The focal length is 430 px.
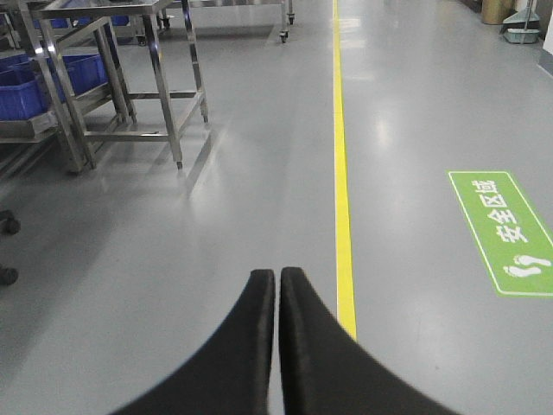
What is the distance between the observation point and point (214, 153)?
2298mm

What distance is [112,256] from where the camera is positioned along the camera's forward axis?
1.652 metres

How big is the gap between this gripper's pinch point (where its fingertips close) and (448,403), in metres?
1.183

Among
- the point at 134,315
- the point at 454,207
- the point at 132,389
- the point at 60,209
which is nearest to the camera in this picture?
the point at 132,389

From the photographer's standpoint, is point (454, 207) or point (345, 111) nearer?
point (454, 207)

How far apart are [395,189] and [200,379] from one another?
192.6cm

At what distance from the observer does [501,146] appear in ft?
7.141

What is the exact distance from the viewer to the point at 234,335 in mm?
81

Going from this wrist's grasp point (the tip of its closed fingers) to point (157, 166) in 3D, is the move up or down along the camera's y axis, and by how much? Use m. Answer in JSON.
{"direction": "up", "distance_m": 0.171}

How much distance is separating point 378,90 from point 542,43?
5.681ft

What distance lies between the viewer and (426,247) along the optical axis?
1582 millimetres

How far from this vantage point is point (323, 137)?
7.823 feet

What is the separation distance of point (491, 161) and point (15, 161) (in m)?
2.469

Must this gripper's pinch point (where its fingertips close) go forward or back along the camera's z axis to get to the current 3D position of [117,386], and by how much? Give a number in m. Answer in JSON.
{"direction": "forward", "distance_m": 1.072}

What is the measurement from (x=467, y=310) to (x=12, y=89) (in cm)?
195.9

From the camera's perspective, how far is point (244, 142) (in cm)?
238.2

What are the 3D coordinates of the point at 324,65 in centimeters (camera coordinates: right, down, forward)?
(39.3, -103.0, 342.7)

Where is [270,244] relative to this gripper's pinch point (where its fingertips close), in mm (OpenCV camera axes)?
(-21, 166, 1531)

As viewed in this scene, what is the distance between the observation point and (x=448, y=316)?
132.2 centimetres

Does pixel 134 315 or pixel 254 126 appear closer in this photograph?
pixel 134 315

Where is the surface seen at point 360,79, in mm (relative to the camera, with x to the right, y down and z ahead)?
(622, -836, 3119)

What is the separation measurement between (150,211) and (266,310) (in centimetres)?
187.1

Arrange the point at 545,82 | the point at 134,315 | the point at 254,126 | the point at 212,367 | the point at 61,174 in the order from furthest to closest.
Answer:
the point at 545,82 → the point at 254,126 → the point at 61,174 → the point at 134,315 → the point at 212,367

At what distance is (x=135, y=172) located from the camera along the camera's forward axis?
2.176m

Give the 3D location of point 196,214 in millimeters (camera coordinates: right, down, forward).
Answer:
(-340, 91, 1841)

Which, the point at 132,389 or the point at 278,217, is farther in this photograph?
the point at 278,217

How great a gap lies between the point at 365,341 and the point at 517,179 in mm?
1169
